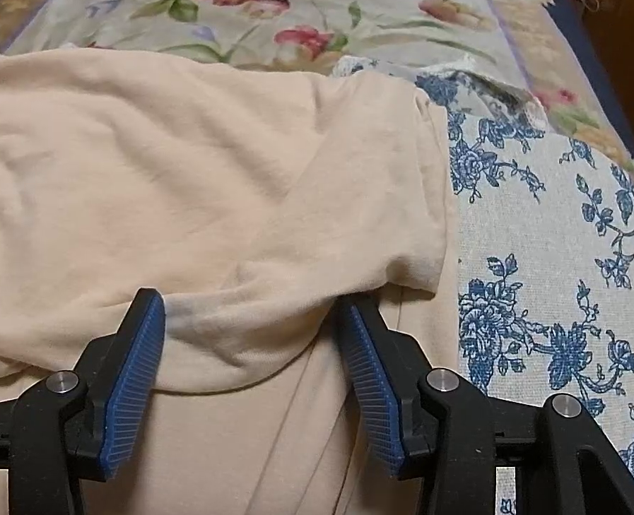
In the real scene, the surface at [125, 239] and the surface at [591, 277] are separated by 16.8 cm, point to point.
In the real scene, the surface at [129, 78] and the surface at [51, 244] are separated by 8.7 cm, point to point.
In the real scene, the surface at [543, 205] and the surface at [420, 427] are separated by 11.7 cm, point to point.
